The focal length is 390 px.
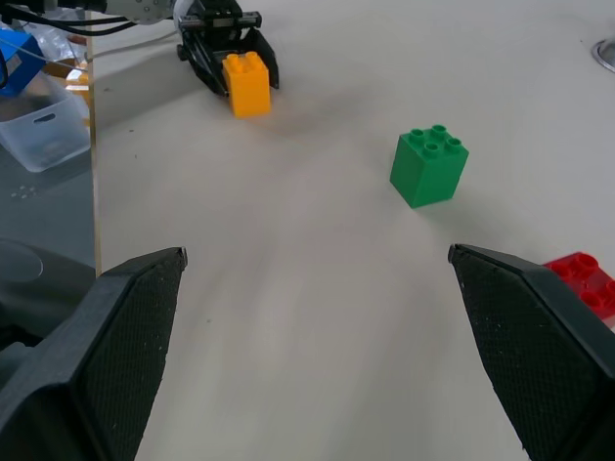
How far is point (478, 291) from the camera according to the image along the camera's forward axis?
91mm

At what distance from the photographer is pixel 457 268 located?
0.103m

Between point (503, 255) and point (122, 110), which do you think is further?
point (122, 110)

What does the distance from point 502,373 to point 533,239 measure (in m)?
0.189

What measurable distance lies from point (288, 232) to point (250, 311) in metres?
0.058

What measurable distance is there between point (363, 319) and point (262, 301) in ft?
0.173

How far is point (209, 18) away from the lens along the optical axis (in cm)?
33.8

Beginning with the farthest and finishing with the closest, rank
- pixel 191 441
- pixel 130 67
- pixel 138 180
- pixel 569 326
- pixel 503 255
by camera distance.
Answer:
pixel 130 67 → pixel 138 180 → pixel 191 441 → pixel 503 255 → pixel 569 326

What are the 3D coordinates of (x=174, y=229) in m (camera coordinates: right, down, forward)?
(-0.082, -0.001, 0.238)

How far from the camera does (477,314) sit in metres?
0.091

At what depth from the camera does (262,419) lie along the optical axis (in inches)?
6.44

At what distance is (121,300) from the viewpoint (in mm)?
67

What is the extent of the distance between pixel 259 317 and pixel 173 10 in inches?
12.97

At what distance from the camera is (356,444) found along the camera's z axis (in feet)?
0.513

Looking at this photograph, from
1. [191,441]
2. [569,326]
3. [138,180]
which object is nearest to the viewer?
[569,326]

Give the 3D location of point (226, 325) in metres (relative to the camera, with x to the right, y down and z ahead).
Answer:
(-0.041, 0.048, 0.194)

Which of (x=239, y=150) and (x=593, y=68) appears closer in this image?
(x=239, y=150)

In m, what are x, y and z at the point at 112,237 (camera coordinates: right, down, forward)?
(-0.118, 0.004, 0.232)

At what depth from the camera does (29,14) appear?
0.324 metres

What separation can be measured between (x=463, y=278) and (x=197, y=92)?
32.6 centimetres

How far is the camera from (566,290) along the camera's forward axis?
0.232 ft

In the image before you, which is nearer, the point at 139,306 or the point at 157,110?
the point at 139,306

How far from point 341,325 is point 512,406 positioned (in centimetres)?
12.1
